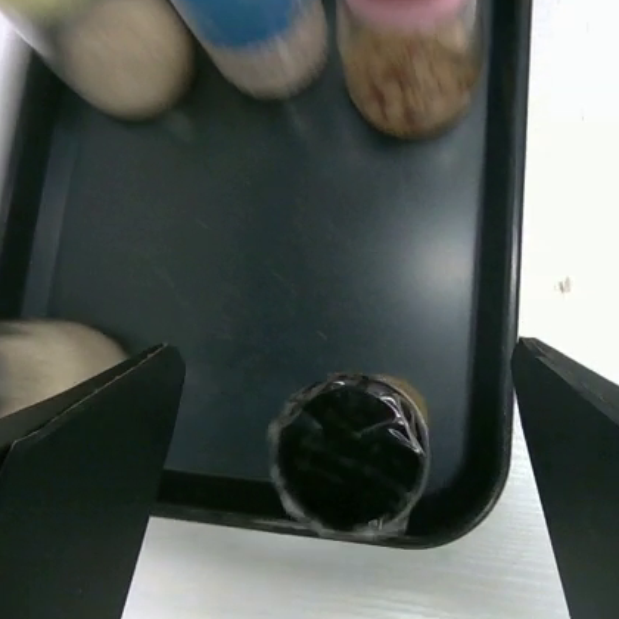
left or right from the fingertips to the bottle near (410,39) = right
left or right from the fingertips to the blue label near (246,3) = left
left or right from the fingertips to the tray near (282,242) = left
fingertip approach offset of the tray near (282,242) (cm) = 10.4
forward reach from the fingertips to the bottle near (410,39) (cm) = 11.3
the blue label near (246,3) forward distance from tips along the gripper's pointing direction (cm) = 13.8
